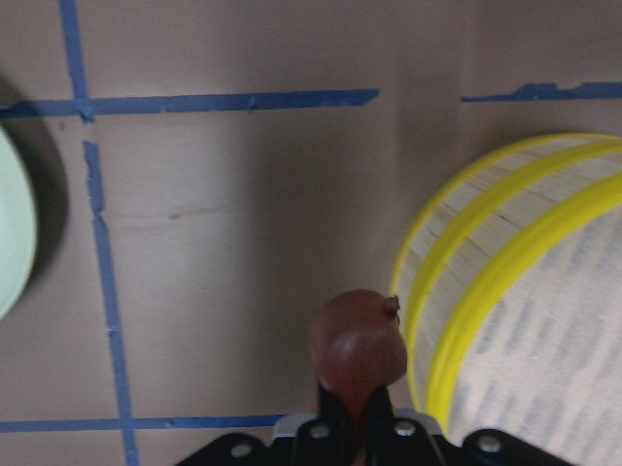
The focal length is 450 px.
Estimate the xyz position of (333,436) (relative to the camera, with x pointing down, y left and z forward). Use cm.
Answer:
(5.0, -0.5, 11.2)

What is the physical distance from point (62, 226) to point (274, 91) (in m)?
0.162

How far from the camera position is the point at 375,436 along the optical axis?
11.5cm

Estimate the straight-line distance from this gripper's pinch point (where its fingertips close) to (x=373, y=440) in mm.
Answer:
47

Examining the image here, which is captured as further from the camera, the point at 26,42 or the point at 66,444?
the point at 66,444

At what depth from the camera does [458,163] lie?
0.292 m

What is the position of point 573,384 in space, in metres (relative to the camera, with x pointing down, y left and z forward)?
(0.082, -0.142, 0.245)

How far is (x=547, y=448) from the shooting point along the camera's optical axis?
0.251 m

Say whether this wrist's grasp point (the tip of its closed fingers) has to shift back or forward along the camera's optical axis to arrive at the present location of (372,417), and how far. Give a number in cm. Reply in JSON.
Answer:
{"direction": "back", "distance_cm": 3.7}

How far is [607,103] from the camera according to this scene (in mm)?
290

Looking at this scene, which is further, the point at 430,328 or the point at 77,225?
the point at 77,225

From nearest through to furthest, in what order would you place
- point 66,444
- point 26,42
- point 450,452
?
point 450,452, point 26,42, point 66,444

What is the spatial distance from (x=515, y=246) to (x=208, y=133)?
18.8cm

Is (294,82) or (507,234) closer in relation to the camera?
(507,234)

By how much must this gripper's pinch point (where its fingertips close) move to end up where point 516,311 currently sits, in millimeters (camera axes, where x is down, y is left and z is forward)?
(-18, -92, 72)

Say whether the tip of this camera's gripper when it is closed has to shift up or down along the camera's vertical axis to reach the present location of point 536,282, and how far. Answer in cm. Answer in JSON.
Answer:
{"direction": "up", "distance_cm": 3.4}

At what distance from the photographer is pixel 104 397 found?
0.326m

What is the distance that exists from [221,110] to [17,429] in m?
0.277

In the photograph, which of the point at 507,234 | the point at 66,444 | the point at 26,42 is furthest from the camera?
the point at 66,444

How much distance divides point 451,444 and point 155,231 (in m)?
0.235

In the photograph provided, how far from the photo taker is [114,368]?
320 millimetres

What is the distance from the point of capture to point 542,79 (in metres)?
0.283

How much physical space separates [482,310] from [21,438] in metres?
0.338

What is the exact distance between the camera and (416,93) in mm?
280

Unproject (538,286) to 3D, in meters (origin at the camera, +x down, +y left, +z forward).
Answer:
(0.026, -0.114, 0.229)

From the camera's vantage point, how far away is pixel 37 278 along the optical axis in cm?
30.0

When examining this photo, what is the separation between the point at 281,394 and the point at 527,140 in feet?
0.801
